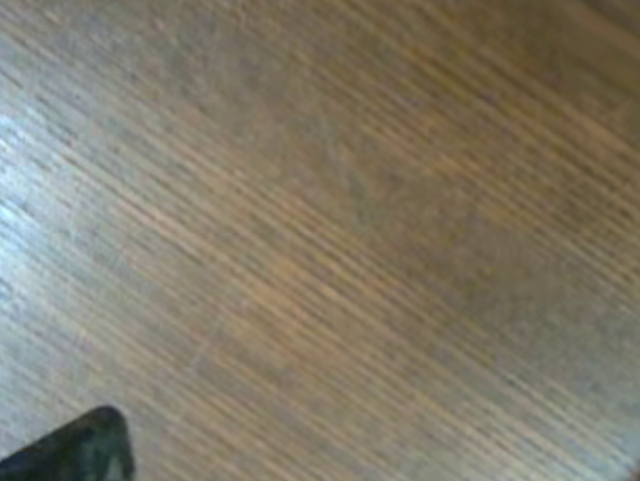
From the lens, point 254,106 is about 13 centimetres away.
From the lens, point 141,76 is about 14 centimetres away.
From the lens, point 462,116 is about 12 centimetres away.
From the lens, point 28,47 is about 14 centimetres away.
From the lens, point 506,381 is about 13 centimetres away.
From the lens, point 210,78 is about 13 centimetres away.
